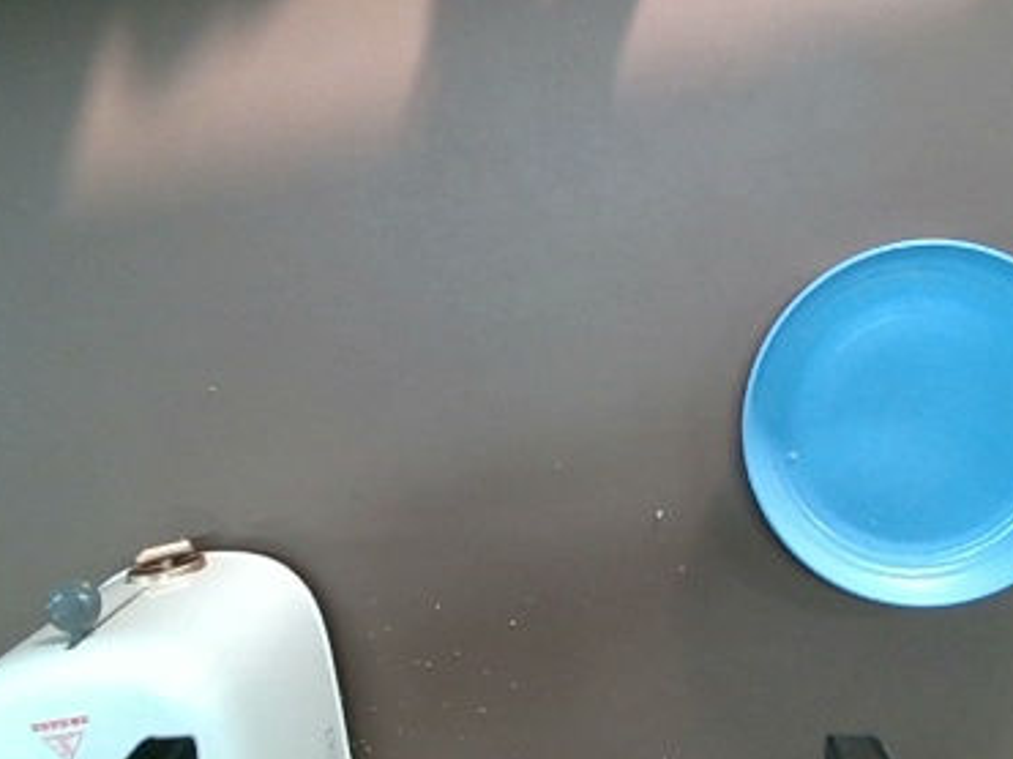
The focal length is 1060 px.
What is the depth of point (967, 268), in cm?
56.3
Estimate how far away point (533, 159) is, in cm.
57.7
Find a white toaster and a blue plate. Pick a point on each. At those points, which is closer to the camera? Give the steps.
White toaster: pixel (195, 645), depth: about 45.4 cm
Blue plate: pixel (929, 402), depth: about 57.9 cm
Comparison: 45.4 < 57.9
Answer: white toaster
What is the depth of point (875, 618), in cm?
59.5
